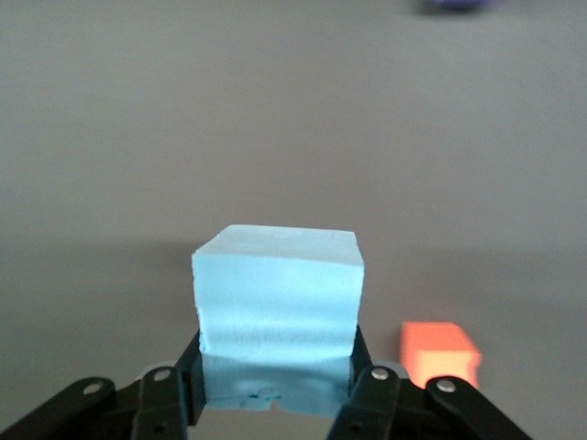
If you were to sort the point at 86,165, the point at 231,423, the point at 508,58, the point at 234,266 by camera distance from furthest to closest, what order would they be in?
the point at 231,423 → the point at 86,165 → the point at 508,58 → the point at 234,266

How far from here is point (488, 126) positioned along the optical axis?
379mm

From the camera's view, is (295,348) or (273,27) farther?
(273,27)

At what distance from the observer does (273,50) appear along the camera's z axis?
0.377 m

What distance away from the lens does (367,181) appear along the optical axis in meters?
0.399

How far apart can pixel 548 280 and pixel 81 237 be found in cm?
56.3

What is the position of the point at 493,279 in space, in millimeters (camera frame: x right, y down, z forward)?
(232, 68, 413)

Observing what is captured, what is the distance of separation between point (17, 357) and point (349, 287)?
556 millimetres

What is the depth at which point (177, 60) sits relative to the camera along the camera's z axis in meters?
0.385

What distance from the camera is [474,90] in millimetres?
373

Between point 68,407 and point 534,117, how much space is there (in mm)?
451

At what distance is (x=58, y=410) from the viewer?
96mm

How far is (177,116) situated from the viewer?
0.398 metres

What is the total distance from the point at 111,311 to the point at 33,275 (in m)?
0.109

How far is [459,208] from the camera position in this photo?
0.399 meters

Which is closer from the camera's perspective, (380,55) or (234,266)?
(234,266)

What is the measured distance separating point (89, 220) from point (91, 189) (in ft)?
0.128

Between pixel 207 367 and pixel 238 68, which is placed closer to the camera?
pixel 207 367

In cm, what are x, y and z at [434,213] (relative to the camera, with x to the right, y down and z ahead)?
(15.7, -0.9, 40.2)

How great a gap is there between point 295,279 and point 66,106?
413mm

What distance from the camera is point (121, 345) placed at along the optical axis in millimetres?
463

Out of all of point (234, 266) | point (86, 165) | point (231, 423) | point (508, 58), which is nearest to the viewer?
point (234, 266)

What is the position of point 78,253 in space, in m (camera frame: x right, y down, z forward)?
(-0.272, 0.040, 0.440)
